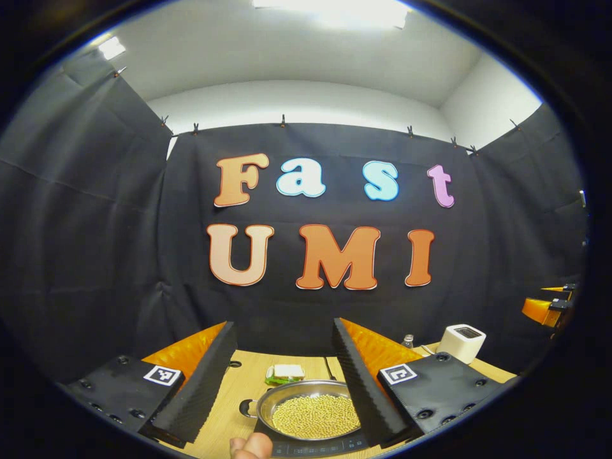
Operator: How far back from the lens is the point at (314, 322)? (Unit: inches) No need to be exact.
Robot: 32
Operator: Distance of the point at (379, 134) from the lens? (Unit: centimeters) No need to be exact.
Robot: 91
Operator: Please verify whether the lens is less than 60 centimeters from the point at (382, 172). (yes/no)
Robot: No.
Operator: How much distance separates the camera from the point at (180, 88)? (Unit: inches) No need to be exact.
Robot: 56
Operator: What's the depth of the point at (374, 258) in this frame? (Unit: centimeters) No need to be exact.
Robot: 83
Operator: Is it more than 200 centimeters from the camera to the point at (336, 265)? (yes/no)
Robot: No.
